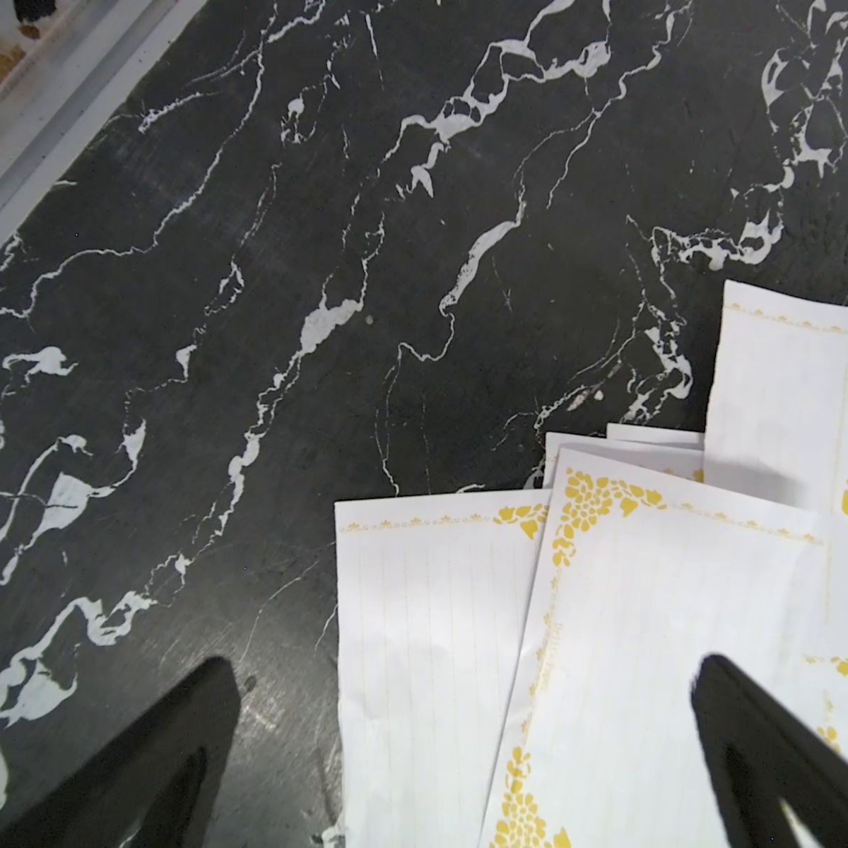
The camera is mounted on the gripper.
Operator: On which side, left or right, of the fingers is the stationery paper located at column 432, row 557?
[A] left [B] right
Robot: A
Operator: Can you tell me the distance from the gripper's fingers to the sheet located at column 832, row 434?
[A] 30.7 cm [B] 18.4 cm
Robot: B
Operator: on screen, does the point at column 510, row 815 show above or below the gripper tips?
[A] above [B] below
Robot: B
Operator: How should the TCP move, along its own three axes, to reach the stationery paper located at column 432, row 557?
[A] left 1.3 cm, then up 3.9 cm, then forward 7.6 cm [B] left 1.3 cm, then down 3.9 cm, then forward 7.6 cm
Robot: B
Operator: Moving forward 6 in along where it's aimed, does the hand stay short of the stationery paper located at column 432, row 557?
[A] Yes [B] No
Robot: B
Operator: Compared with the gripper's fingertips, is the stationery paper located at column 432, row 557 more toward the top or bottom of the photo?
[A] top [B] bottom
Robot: A
